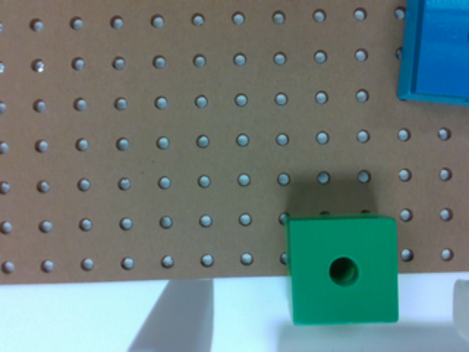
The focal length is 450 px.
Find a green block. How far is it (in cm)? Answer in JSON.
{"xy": [342, 257], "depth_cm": 25.0}
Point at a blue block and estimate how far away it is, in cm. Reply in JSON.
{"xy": [434, 77], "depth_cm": 24.8}
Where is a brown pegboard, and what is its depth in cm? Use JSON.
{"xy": [139, 41], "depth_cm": 27.6}
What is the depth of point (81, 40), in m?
0.276
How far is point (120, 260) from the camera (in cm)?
27.8
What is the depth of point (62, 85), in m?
0.276
